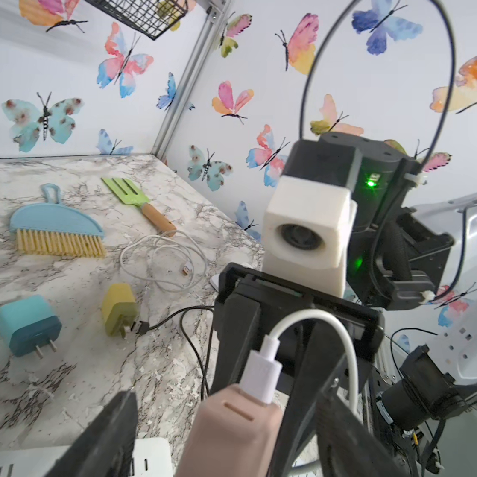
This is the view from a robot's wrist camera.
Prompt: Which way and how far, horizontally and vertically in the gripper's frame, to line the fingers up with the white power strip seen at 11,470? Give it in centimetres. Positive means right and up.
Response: [-15.2, -14.1]

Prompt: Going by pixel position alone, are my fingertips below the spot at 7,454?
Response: no

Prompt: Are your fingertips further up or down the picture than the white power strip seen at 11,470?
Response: up

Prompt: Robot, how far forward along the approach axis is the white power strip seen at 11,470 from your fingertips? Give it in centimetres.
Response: 5.0

